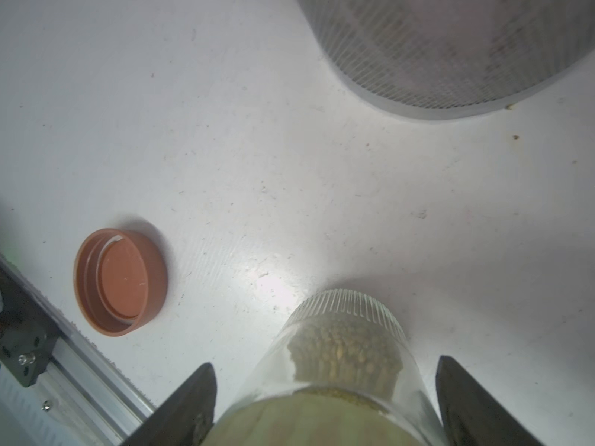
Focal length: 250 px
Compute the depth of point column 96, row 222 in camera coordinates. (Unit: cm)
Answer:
It's about 23.4 centimetres away.
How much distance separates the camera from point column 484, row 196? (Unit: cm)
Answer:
Around 14.6 centimetres.
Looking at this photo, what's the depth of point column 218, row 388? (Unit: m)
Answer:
0.196 metres.
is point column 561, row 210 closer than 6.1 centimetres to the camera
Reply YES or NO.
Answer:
NO
